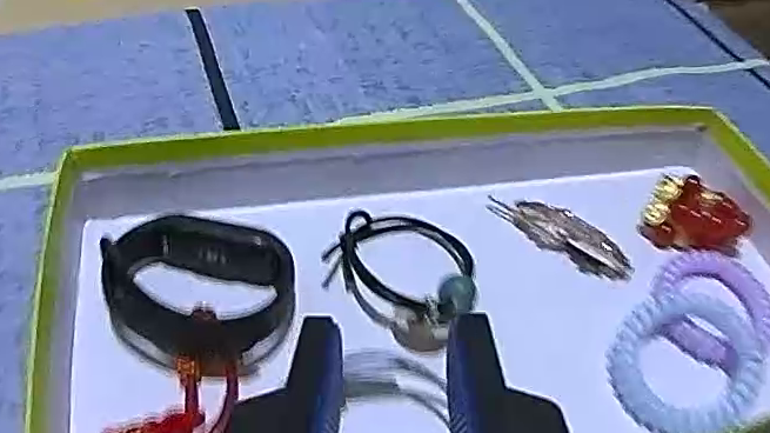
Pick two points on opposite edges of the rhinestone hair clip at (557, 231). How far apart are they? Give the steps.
Actual size ~ 5.7 cm
Edges: (506, 202), (632, 274)
Apparent size = sqrt((632 - 506)**2 + (274 - 202)**2) = 145 px
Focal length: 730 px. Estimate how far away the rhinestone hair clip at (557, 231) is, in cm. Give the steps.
Depth = focal length * actual size / apparent size = 730 * 5.7 / 145 = 28.7 cm
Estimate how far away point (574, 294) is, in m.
0.255
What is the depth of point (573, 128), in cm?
29.7
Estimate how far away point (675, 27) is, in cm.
44.2
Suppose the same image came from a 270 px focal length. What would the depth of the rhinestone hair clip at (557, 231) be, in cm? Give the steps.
Depth = focal length * actual size / apparent size = 270 * 5.7 / 145 = 10.6 cm
